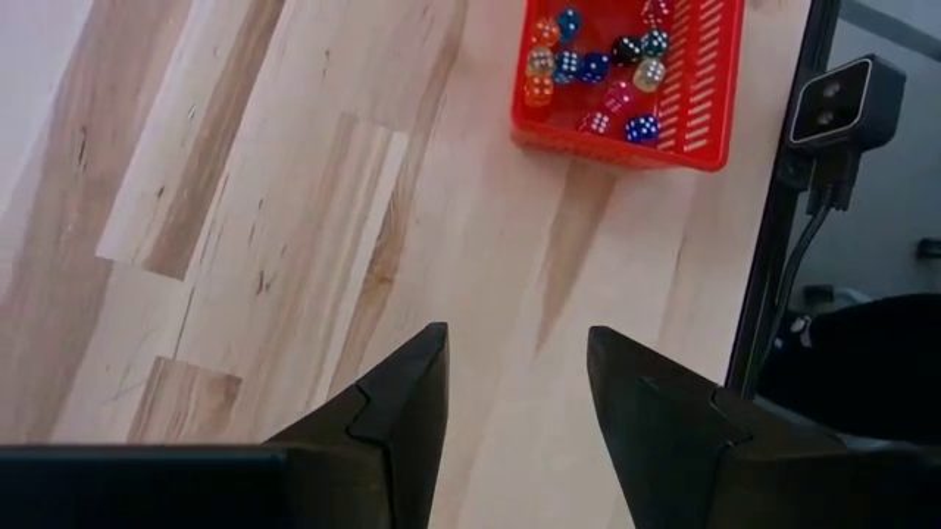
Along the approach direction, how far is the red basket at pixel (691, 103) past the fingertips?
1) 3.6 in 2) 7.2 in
2
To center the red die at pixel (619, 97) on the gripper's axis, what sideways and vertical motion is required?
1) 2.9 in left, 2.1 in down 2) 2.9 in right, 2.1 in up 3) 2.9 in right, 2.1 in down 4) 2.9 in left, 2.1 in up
2
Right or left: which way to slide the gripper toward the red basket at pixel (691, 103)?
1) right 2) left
1
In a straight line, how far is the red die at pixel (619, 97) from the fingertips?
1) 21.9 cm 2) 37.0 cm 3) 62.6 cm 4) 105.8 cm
1
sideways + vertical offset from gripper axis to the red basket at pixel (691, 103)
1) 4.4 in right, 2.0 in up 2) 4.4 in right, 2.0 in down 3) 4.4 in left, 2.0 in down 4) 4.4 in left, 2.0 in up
1
